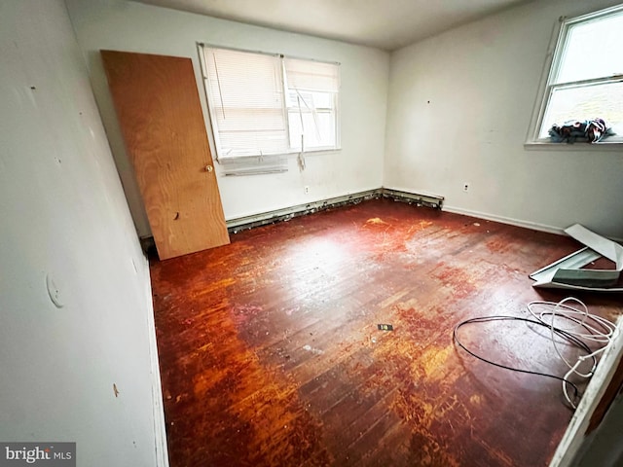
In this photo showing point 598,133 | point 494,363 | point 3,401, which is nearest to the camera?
point 3,401

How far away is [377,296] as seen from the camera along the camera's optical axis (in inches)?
78.0

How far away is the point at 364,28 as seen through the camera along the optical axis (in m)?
3.13

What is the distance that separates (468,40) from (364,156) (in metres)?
1.97

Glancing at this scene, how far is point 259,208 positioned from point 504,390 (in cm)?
307

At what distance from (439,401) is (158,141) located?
3.06m

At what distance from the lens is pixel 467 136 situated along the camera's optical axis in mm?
3449

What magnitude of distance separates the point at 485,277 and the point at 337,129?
9.56ft

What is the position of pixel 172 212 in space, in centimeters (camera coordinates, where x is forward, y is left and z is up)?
(266, 149, 22)

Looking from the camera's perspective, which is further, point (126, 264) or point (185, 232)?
point (185, 232)

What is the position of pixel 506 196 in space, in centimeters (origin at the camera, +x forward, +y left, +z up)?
(323, -254, 49)

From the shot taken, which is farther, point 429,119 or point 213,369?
point 429,119

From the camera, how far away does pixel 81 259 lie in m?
0.75

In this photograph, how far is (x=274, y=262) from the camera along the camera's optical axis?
101 inches

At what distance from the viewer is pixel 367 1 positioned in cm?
246

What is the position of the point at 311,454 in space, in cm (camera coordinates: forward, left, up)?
(102, 0, -91)

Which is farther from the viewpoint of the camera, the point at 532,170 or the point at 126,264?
the point at 532,170

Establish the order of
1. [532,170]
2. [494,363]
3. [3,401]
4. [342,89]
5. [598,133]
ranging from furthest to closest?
[342,89]
[532,170]
[598,133]
[494,363]
[3,401]

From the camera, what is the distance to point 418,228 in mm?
3301

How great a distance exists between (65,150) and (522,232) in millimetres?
4121

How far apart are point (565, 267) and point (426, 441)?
220cm

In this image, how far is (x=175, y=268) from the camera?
98.8 inches

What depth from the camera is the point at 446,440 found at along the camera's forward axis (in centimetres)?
106
